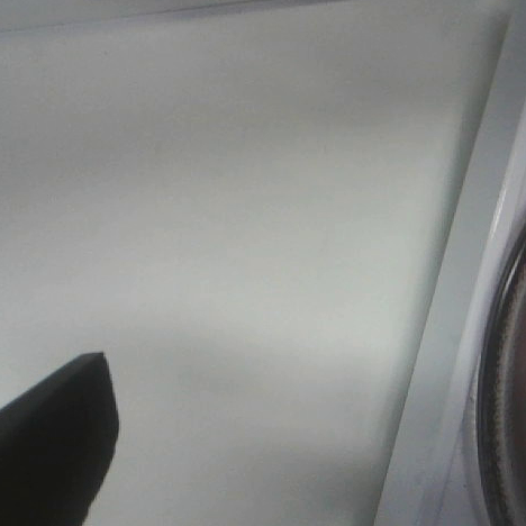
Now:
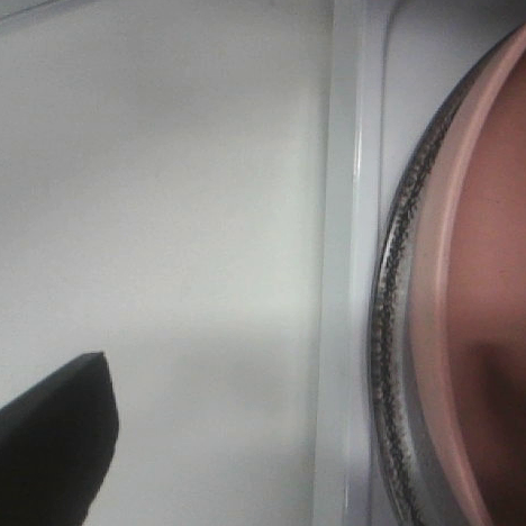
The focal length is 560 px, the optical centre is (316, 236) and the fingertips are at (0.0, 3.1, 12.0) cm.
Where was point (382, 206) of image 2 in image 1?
[518, 215]
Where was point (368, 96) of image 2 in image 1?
out of view
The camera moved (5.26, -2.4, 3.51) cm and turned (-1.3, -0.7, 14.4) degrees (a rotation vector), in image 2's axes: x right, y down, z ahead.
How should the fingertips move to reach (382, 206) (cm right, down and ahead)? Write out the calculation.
Same point in image 1: (518, 215)
Lens distortion: small
Corrected for the turn = (518, 215) rotated by (1.3, 0.7, -14.4) degrees = (513, 151)
Shift in x = 513 − 382 = 131 px
Pixels from centre = 513 − 316 = 197 px
Depth = (focal length × move right − pixels from centre × move ahead) / shift = (560 × 5.26 − 197 × 3.51) / 131 = (2945.6 − 691.47) / 131 = 2254.13 / 131 = 17.2 cm
Right of the camera = (x − centre x) × depth / focal length = (382 − 316) × 17.2 / 560 = 2.0 cm
Down from the camera = (y − centre y) × depth / focal length = (206 − 236) × 17.2 / 560 = -0.9 cm
Offset = (right, down, depth) − fingertips = (2.0, -0.9, 17.2) − (0.0, 3.1, 12.0) = (2.0, -4.0, 5.2) cm
Between the fingers? no
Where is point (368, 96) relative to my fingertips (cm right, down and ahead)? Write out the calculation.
Same point in image 1: out of view, so can't triangulate
Estimated depth ≈ 17.5 cm
Right of the camera = (x − centre x) × depth / focal length = (368 − 316) × 17.5 / 560 = 1.6 cm
Down from the camera = (y − centre y) × depth / focal length = (96 − 236) × 17.5 / 560 = -4.4 cm
Offset = (right, down, depth) − fingertips = (1.6, -4.4, 17.5) − (0.0, 3.1, 12.0) = (1.6, -7.5, 5.5) cm
Between the fingers? no
